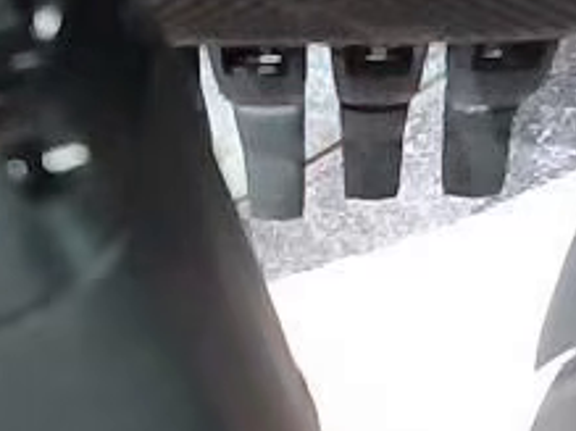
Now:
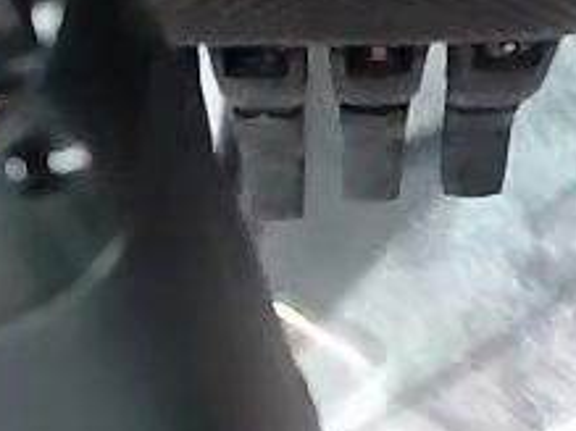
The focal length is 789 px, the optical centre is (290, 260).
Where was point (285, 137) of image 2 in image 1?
on the gripper
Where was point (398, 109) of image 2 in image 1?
on the gripper
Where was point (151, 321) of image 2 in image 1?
on the gripper
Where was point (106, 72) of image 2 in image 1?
on the gripper
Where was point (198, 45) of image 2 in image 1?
on the gripper
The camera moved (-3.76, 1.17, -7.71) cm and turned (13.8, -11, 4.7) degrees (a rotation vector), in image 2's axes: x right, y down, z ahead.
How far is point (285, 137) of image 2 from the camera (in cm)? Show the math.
Same point in image 1: it moves with the camera, so can't triangulate
Depth ≈ 15.5 cm
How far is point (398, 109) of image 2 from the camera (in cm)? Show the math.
Same point in image 1: it moves with the camera, so can't triangulate
Depth ≈ 15.4 cm
